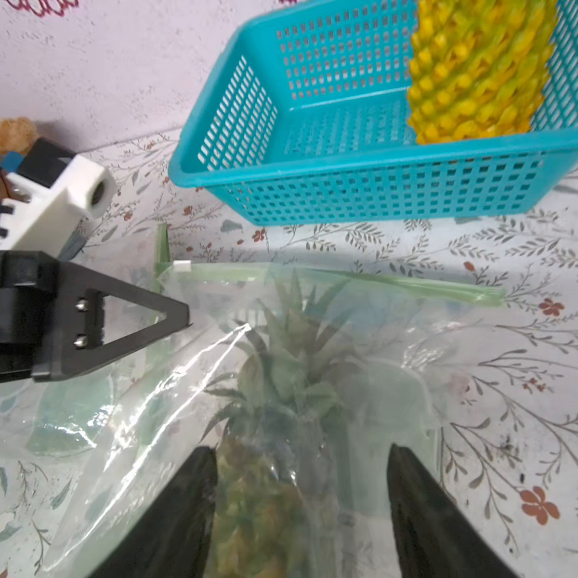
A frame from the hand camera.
Please provide the x, y, z coordinates, in millimetres, of the pineapple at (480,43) in a frame centered at the closed fingertips of the gripper and aligned with the camera (x right, y forward, z up).
(128, 137, 212)

